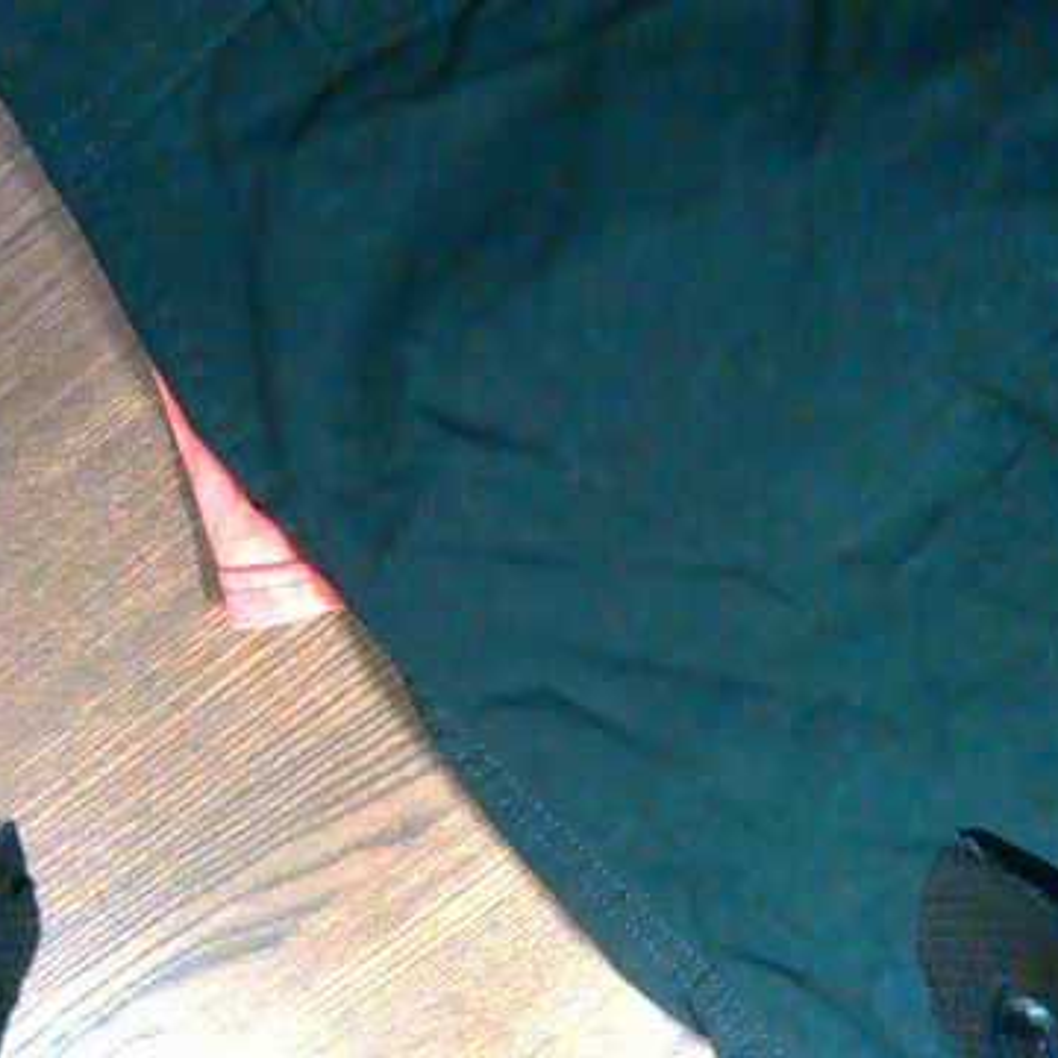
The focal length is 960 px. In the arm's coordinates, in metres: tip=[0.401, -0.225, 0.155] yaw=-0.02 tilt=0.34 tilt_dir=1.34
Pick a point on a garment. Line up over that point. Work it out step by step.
Garment: pixel (794, 365)
Spot straight below the gripper: (434, 608)
Gap right in the picture ~ 0.088 m
Gap up in the picture ~ 0.061 m
Picture right, in the arm's axes = (cos(yaw), sin(yaw)) = (cos(-0.02), sin(-0.02)) = (1.000, -0.020)
Picture up, in the arm's axes = (-sin(yaw), cos(yaw)) = (0.020, 1.000)
Move = gap right * picture right + gap up * picture up = 0.088 * (1.000, -0.020) + 0.061 * (0.020, 1.000) = (0.089, 0.059) m
Target = tip + move = (0.401, -0.225) + (0.089, 0.059) = (0.490, -0.166) m
Length of the move = sqrt(0.089**2 + 0.059**2) = 0.107 m
Already lined up (within 0.02 m)? 0.107 >= 0.02, so no
